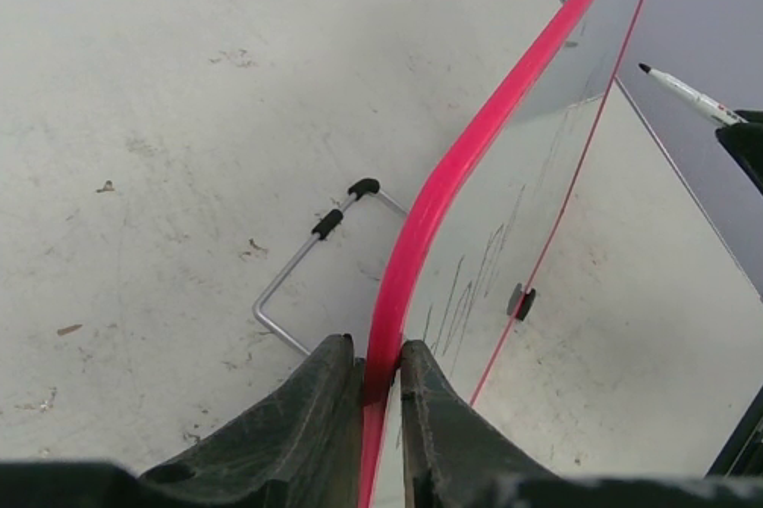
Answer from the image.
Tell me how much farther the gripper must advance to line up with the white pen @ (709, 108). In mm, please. 211 mm
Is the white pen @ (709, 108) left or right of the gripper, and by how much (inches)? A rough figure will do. right 7 in
